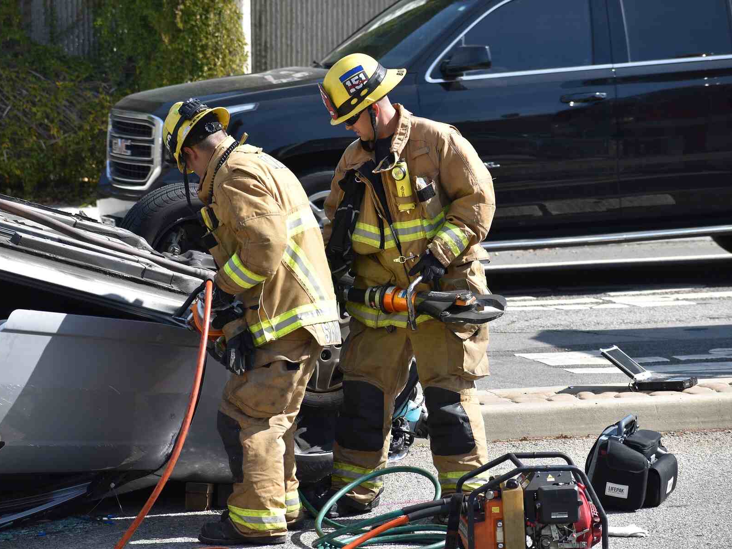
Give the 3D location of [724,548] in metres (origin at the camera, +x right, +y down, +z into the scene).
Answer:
(1.22, 0.93, 6.93)

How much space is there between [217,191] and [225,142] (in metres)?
0.29

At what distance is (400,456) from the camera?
340 inches

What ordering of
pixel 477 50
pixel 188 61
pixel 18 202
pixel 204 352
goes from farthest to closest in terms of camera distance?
1. pixel 188 61
2. pixel 477 50
3. pixel 18 202
4. pixel 204 352

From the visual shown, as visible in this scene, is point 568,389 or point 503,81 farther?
point 503,81

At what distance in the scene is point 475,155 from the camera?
304 inches

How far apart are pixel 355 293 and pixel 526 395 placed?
2.19m

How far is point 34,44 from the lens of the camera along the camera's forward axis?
2660 cm

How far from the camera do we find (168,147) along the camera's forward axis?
740 centimetres

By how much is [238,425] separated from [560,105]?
7.26 metres

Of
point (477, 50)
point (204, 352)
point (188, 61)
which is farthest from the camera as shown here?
point (188, 61)

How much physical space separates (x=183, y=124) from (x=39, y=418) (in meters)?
1.15

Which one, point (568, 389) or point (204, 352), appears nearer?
point (204, 352)

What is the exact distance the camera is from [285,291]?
283 inches

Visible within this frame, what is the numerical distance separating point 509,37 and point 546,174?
1004mm

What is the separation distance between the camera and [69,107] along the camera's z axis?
2467cm

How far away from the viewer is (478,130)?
545 inches

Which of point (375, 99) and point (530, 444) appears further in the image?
point (530, 444)

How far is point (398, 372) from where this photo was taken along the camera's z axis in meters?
7.80

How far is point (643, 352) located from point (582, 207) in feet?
8.52

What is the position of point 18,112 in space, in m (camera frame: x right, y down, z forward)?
(-4.09, -1.91, 23.88)

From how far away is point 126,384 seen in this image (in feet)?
23.3

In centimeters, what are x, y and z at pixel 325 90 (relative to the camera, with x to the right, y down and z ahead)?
(-15, -69, 764)
